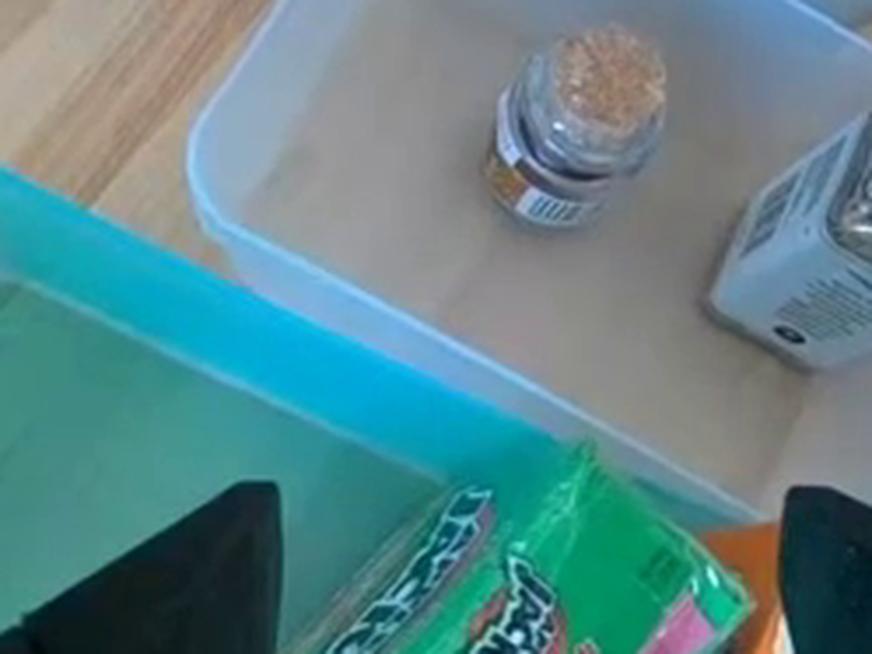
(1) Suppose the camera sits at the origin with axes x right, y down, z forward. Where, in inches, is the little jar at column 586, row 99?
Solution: [1.5, -2.3, 10.9]
